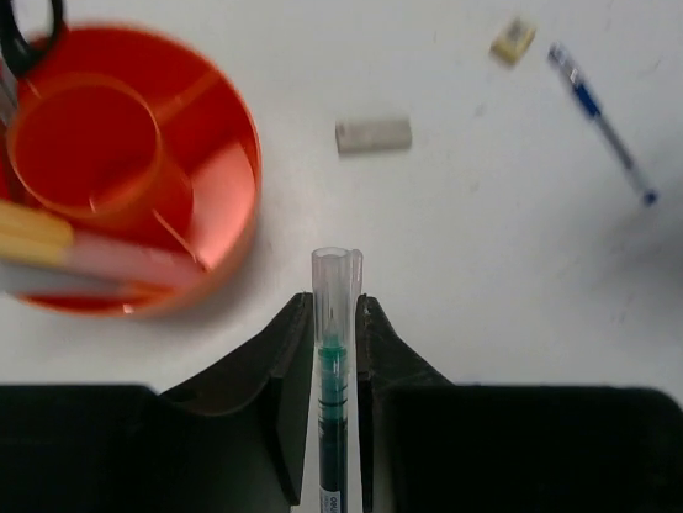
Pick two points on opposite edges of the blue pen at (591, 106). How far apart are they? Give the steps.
Real span ≈ 15.4 cm
Endpoints: (551, 45), (653, 202)
Span in pixels = √((653 - 551)² + (202 - 45)²) = 187 px
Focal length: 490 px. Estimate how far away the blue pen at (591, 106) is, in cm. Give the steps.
Distance = focal length · real span / span in pixels = 490 · 15.4 / 187 = 40.4 cm
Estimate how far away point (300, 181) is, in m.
0.346
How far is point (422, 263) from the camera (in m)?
0.352
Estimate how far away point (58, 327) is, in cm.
30.5
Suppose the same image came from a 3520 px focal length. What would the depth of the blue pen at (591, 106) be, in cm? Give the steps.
Distance = focal length · real span / span in pixels = 3520 · 15.4 / 187 = 289.9 cm
